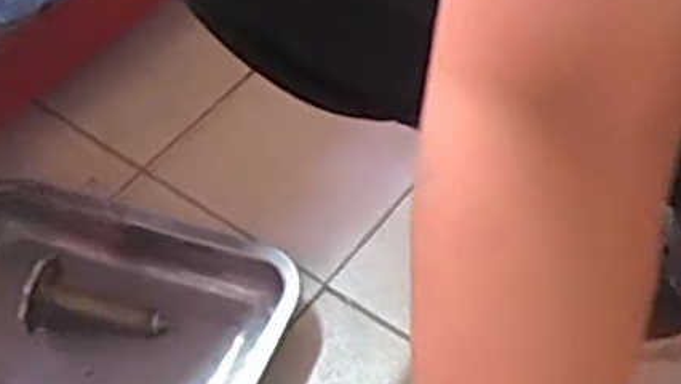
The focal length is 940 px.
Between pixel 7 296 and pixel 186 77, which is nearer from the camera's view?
pixel 7 296

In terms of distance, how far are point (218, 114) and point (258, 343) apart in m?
0.23

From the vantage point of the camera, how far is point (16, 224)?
29.44 inches

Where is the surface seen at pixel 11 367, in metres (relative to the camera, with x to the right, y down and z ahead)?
(-0.224, 0.119, 0.692)

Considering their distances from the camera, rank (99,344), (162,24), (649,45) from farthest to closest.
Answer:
(162,24), (99,344), (649,45)

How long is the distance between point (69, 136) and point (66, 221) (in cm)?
7.5

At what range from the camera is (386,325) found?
0.68 meters

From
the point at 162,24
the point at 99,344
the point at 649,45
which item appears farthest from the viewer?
the point at 162,24

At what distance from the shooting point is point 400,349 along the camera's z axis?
2.189 feet

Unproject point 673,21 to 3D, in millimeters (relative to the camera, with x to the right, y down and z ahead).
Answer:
(93, -47, 250)

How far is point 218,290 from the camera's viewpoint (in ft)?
2.34

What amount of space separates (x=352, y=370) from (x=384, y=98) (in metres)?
0.28

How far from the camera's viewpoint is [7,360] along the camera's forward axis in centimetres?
69.5

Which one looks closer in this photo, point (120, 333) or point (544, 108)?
point (544, 108)

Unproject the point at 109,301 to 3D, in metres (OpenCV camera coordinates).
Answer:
(-0.162, 0.077, 0.702)

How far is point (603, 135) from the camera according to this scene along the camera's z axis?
0.27 m

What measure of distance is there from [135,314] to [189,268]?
0.165 ft

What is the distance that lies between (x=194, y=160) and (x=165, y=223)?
117 mm

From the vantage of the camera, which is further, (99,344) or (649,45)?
(99,344)

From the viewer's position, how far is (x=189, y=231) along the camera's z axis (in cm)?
69.5

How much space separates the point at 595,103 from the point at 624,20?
2.6 cm

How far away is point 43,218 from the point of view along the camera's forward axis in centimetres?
74.3

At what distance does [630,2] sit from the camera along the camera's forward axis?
0.24m
